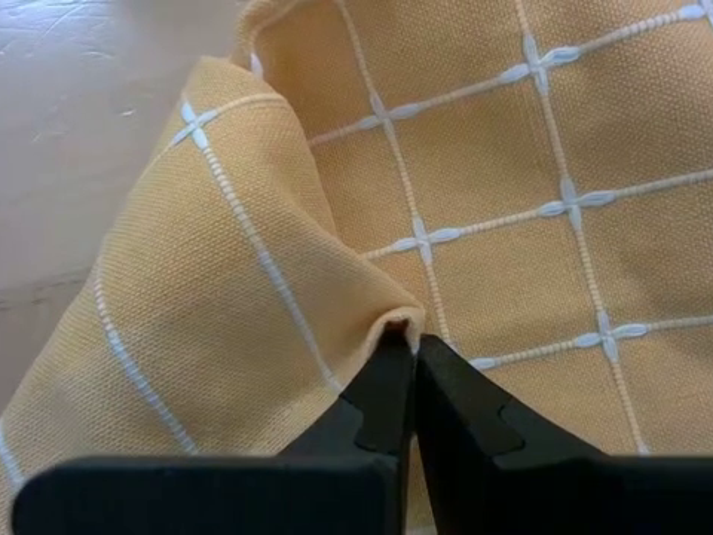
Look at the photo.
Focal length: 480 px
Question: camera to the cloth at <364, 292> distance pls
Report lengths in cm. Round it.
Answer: About 11 cm from the camera.

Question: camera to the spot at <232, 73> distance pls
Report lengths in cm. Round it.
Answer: It's roughly 11 cm from the lens.

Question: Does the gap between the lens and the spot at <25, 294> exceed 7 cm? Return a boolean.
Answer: true

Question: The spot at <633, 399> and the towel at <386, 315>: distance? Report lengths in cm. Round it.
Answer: ~6 cm

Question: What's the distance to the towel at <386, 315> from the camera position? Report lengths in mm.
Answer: Around 109 mm.

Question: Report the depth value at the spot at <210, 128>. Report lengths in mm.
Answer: Its depth is about 105 mm.

